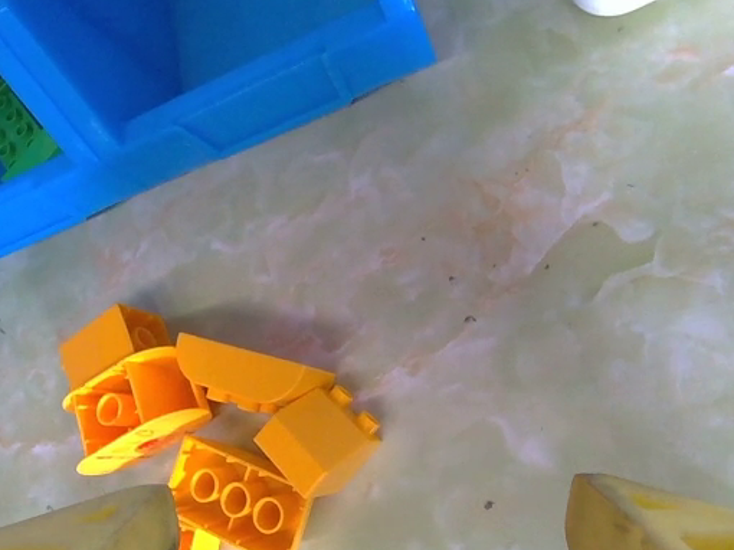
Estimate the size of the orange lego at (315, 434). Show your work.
Actual size ≈ 3.8 cm
Opposite edges: (287, 406), (354, 473)
Size in the image = √((354 - 287)² + (473 - 406)²) = 95 px
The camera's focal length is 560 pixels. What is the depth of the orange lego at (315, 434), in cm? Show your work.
Distance = focal length × actual size / size in the image = 560 × 3.8 / 95 = 22.4 cm
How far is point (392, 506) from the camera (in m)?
0.223
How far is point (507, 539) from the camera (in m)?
0.205
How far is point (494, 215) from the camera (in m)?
0.238
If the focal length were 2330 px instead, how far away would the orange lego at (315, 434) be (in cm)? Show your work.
Distance = focal length × actual size / size in the image = 2330 × 3.8 / 95 = 93.2 cm
